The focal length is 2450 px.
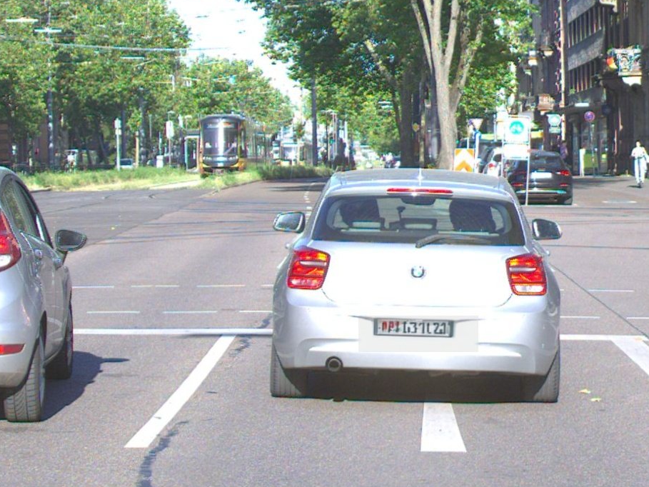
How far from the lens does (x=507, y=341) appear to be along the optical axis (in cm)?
1434

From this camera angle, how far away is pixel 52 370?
1352 cm

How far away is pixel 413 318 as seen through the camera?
564 inches

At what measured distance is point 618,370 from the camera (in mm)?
17415

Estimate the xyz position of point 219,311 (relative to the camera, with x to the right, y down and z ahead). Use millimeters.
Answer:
(-966, 626, 22728)

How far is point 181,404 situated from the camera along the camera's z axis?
14.8 meters

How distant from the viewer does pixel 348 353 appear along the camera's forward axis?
47.3 feet

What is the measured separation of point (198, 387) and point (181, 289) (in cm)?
1024

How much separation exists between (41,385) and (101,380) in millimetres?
2790

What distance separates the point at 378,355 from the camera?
47.1ft

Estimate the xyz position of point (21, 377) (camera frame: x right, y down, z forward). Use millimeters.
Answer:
(-1623, 711, 13215)

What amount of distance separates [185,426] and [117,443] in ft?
2.62

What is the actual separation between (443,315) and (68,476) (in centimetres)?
334

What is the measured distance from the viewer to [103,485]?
11.4 meters

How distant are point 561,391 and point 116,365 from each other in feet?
12.6

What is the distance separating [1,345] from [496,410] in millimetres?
3257

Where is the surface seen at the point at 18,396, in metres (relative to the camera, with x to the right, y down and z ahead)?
(-1.73, 0.86, 13.98)

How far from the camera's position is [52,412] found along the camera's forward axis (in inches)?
535
